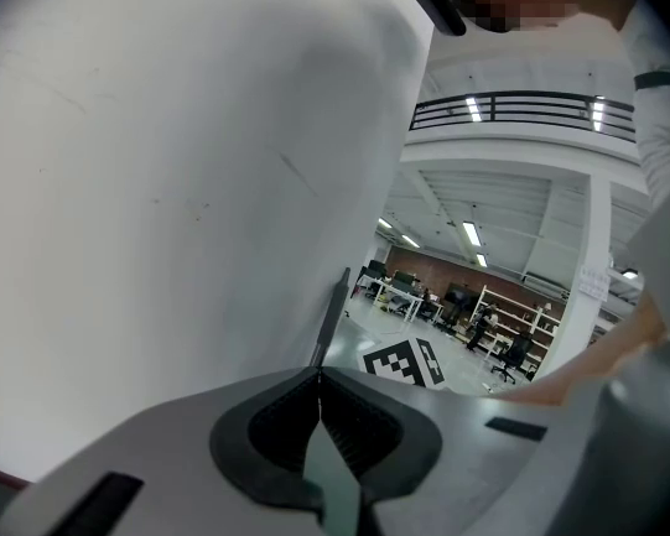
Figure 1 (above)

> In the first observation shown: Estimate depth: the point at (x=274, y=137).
Its depth is about 0.17 m.
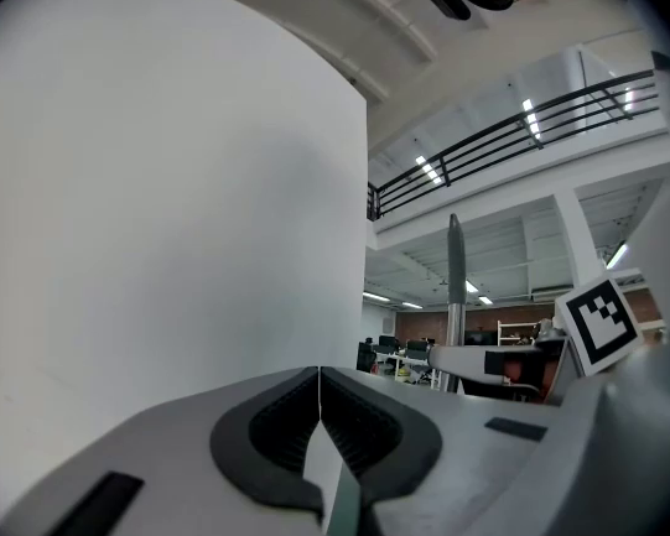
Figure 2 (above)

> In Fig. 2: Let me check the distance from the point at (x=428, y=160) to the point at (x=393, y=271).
Just about 2.46 m.
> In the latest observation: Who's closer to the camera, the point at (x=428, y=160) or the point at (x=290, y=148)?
It looks like the point at (x=290, y=148) is nearer.
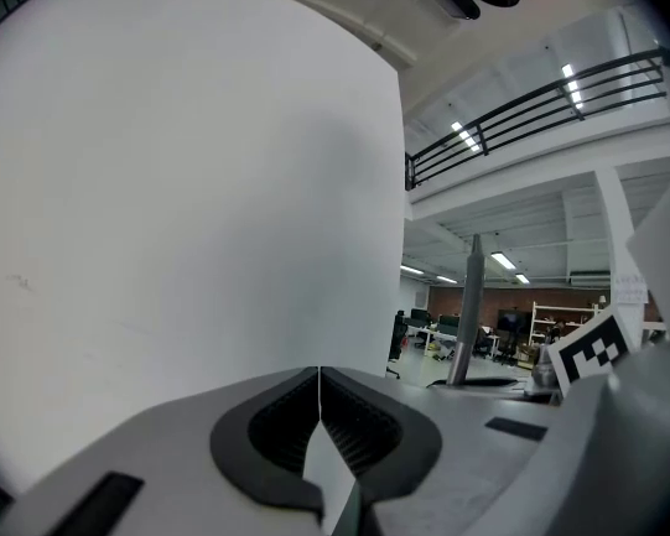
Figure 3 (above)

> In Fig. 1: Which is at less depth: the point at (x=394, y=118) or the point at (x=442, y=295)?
The closer one is the point at (x=394, y=118).
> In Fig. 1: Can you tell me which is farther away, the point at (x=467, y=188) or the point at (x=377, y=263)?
That's the point at (x=377, y=263).
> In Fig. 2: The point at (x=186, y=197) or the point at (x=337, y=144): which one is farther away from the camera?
It would be the point at (x=337, y=144).
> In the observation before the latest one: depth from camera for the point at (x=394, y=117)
That's 3.40 m.
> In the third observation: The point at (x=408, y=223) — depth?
Estimated at 2.76 m.
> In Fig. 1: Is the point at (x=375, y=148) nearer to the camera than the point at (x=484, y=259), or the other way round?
The point at (x=375, y=148) is closest.
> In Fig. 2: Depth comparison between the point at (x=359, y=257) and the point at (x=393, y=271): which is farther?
The point at (x=393, y=271), it's more distant.
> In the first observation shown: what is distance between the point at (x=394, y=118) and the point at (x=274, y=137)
Somewhere around 0.24 m.
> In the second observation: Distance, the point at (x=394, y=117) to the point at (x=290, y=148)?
4.53 m
